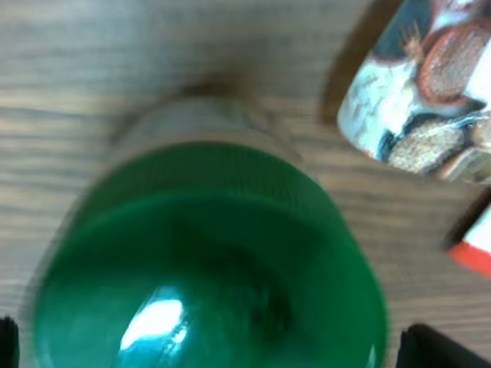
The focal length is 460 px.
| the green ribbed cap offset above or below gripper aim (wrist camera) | up 1.9 cm |
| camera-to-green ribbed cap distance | 7.5 cm |
